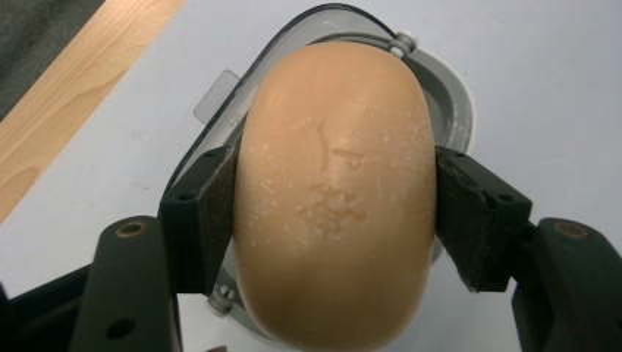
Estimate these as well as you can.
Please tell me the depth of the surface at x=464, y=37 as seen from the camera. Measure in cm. 17.3
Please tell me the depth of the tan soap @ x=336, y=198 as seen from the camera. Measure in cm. 7.6
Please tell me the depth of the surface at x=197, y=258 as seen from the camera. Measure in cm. 7.4
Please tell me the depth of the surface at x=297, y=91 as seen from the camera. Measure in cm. 8.6
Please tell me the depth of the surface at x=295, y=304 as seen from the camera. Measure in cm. 7.9
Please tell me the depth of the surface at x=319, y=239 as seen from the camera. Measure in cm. 7.6
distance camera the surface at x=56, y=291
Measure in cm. 6.5
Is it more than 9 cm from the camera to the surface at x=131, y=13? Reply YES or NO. YES.
